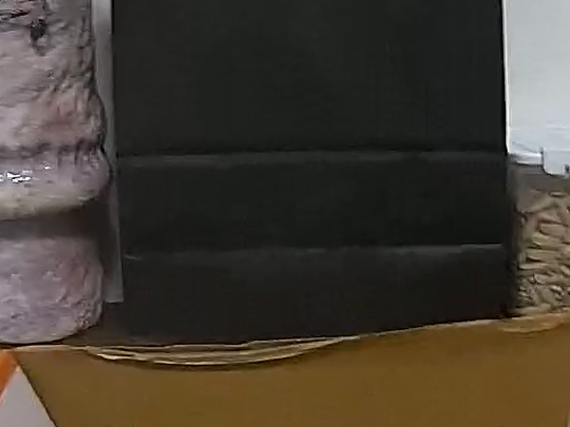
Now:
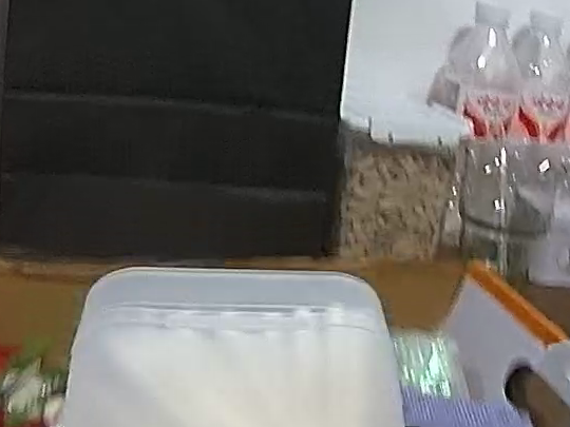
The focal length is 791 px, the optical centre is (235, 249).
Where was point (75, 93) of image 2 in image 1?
[198, 154]
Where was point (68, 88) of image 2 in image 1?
[189, 149]
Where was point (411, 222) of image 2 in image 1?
out of view
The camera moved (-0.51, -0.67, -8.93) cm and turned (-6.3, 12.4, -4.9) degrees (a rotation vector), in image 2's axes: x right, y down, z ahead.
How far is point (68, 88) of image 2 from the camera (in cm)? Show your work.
In image 1: (189, 149)
Lens distortion: too large to triangulate
Estimated depth ≈ 57.2 cm
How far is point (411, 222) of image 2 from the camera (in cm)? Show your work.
In image 1: out of view, so can't triangulate
Estimated depth ≈ 65.2 cm
